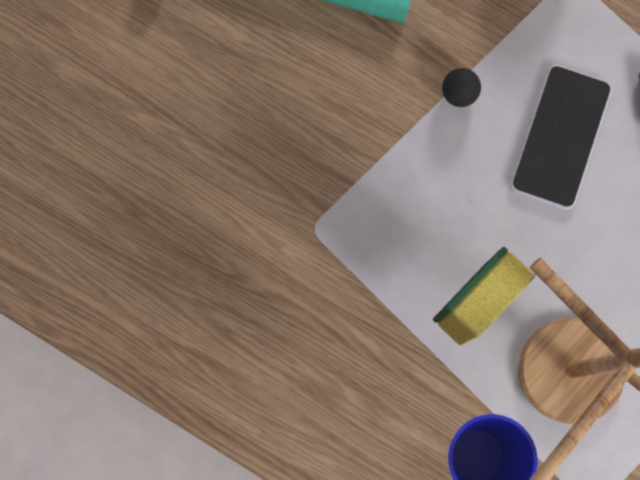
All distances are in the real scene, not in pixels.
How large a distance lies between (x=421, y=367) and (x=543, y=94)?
307 mm

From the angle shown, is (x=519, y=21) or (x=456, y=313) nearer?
(x=456, y=313)

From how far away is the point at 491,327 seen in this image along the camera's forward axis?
1.046 m

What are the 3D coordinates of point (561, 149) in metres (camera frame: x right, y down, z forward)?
(0.246, -0.092, 1.068)

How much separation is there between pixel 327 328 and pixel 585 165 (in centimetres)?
31.0

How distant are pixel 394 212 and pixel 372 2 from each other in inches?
8.57

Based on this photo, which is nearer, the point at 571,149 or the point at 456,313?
the point at 456,313

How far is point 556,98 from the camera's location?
1.077 meters

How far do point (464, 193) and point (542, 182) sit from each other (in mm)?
79

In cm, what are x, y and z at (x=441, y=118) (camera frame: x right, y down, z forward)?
(12.5, -12.5, 108.3)

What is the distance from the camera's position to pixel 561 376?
3.360 feet

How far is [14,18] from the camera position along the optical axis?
1103 millimetres

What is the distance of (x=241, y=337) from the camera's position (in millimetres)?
1046

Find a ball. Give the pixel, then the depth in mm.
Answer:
[461, 87], 1048 mm

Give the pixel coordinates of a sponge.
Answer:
(484, 297)

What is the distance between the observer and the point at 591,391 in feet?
3.352

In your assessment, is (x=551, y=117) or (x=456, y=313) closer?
(x=456, y=313)

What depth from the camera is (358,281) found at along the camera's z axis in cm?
105.5

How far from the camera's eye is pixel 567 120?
1073 mm
